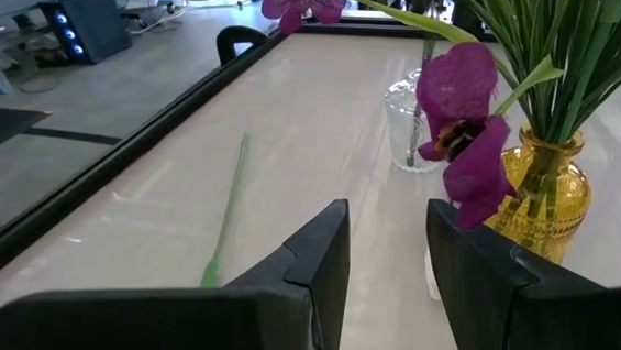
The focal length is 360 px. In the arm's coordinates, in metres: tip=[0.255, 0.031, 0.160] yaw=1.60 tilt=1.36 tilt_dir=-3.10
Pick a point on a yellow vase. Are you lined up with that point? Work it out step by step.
Yellow vase: at (539, 221)
Going straight down, the gripper lands: below the image
Gap right in the image ≈ 0.101 m
Gap up in the image ≈ 0.084 m
Image right, in the arm's axes = (cos(yaw), sin(yaw)) = (cos(1.60), sin(1.60)) = (-0.029, 1.000)
Image up, in the arm's axes = (-sin(yaw), cos(yaw)) = (-1.000, -0.029)
Move = gap right × image right + gap up × image up = 0.101 × (-0.029, 1.000) + 0.084 × (-1.000, -0.029) = (-0.087, 0.099) m
Target = tip + move = (0.255, 0.031) + (-0.087, 0.099) = (0.168, 0.130) m
Distance to move = √((-0.087)² + 0.099²) = 0.132 m
Lined up (within 0.02 m)? 0.132 ≥ 0.02, so no
